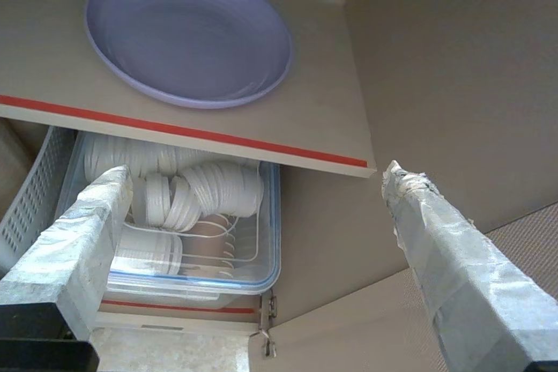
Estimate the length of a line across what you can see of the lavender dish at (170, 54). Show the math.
Physical span ≈ 18.8 cm
Opposite edges: (98, 54), (292, 54)
Span in the image = 292 - 98 = 194 px
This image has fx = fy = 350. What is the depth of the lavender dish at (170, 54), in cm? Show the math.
Distance from the camera = focal length × physical span / span in the image = 350 × 18.8 / 194 = 33.9 cm
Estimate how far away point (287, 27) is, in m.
0.414
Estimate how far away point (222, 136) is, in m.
0.313
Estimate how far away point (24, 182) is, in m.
0.476
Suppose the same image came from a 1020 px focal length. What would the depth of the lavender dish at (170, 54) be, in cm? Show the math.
Distance from the camera = focal length × physical span / span in the image = 1020 × 18.8 / 194 = 98.8 cm
